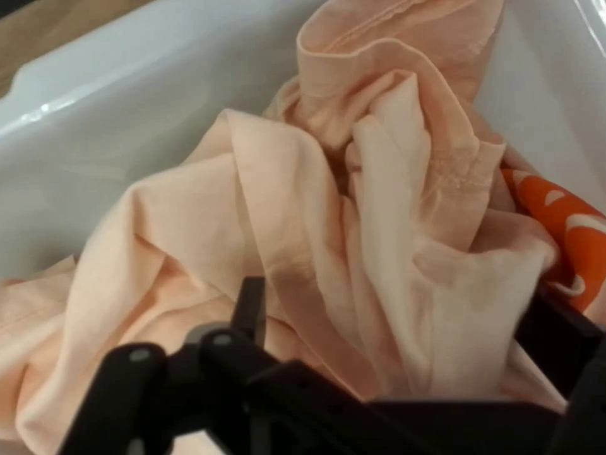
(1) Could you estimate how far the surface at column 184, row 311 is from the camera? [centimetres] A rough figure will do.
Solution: I'd say 19 cm.
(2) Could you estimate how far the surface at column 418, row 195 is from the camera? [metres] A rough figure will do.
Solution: Estimated at 0.16 m.
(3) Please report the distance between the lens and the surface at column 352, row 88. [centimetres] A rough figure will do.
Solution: Close to 16 cm.
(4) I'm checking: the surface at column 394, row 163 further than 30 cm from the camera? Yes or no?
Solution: no
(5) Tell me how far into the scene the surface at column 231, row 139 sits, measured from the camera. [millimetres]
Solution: I'd estimate 168 mm.
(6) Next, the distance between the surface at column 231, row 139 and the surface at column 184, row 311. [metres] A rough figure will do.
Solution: The distance is about 0.07 m.
